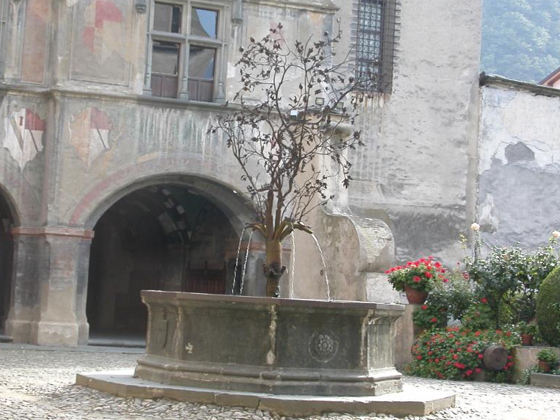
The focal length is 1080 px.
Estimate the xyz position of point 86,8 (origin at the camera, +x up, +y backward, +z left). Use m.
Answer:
(3.38, -18.16, 3.26)

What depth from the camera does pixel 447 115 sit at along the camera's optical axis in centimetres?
2368

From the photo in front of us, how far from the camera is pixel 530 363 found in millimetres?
13862

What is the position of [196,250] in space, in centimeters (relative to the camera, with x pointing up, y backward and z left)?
(-83, -2201, 171)

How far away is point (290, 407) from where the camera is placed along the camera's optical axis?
8693 millimetres

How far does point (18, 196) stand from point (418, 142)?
9226 millimetres

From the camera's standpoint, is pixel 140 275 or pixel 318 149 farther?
pixel 140 275

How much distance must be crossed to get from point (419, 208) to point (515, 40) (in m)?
28.3

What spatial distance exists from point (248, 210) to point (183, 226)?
10.3ft

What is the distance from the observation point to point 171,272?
2281cm

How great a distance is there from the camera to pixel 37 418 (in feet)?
26.3

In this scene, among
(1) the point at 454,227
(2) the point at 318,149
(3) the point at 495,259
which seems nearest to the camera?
(3) the point at 495,259

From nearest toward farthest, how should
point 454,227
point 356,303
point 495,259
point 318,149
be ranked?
point 356,303 → point 495,259 → point 318,149 → point 454,227

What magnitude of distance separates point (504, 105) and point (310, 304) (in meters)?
16.1

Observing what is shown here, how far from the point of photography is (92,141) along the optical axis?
59.6 feet

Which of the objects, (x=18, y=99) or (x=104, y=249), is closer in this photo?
(x=18, y=99)

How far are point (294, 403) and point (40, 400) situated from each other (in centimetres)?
224

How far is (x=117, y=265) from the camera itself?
24086 millimetres

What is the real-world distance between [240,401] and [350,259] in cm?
921

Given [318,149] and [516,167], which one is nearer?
[318,149]

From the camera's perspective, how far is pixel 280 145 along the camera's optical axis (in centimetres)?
1027

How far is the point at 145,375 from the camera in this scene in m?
9.83

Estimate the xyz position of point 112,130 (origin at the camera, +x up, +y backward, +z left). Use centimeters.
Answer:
(134, -1825, 284)
